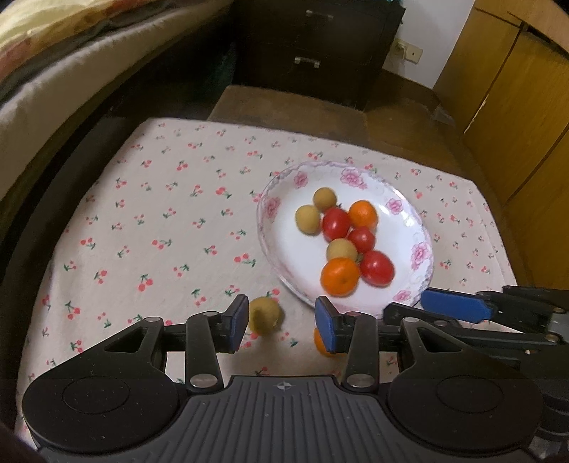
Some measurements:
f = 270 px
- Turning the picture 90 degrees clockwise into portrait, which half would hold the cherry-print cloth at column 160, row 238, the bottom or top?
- Top.
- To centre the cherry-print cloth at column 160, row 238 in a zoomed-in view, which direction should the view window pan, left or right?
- Left.
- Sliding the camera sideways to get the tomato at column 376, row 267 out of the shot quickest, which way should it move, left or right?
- Left.
